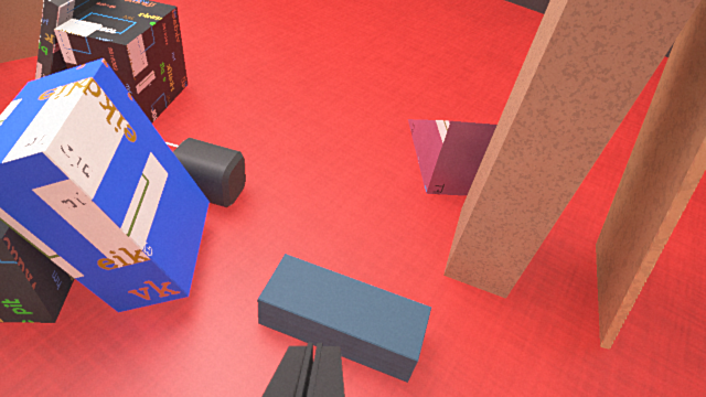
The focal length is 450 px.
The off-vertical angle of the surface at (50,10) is 0°.
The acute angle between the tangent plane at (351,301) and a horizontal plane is 0°.
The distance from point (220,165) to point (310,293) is 9.5cm.
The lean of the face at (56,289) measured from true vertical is 0°.
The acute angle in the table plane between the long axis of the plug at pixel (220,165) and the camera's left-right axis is 15°.
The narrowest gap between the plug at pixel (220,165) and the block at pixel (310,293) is 6.0cm.
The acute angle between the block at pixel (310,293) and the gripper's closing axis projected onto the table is 18°.
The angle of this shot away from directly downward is 46°.
